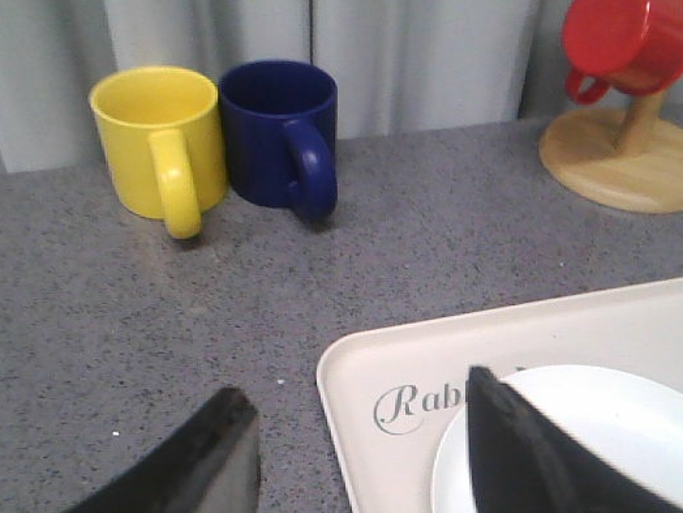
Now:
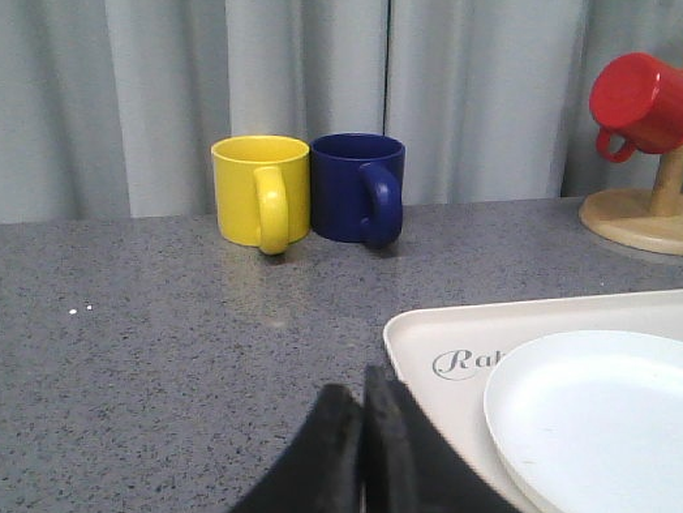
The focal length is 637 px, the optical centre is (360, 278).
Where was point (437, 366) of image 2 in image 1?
[378, 413]
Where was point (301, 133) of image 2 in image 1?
[209, 57]
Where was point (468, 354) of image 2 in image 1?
[414, 391]
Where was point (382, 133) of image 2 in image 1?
[309, 59]
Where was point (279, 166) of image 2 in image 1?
[180, 129]
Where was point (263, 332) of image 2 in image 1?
[176, 366]
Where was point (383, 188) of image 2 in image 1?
[312, 156]
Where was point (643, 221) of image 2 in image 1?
[610, 164]
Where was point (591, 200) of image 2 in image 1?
[552, 130]
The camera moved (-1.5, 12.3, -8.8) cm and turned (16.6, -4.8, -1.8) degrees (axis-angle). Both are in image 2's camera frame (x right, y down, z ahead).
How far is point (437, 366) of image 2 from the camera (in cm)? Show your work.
Match in image 1: (378, 413)
Lens distortion: small
With the camera's turn undone = (378, 413) rotated by (-16.6, 4.8, 1.8) degrees = (429, 628)
Disparity in y = 628 - 366 = 262 px
Pixels from centre = 628 - 278 = 350 px
Depth = (focal length · move down - pixels from centre · move ahead) / disparity = (637 · 12.3 - 350 · (-8.8)) / 262 = (7835.1 - (-3080)) / 262 = 10915.1 / 262 = 41.7 cm
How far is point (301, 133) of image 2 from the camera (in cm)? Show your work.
Match in image 1: (209, 57)
Lens distortion: small
With the camera's turn undone = (209, 57) rotated by (-16.6, 4.8, 1.8) degrees = (275, 248)
Disparity in y = 248 - 133 = 115 px
Pixels from centre = 248 - 278 = -30 px
Depth = (focal length · move down - pixels from centre · move ahead) / disparity = (637 · 12.3 - (-30) · (-8.8)) / 115 = (7835.1 - 264) / 115 = 7571.1 / 115 = 65.8 cm
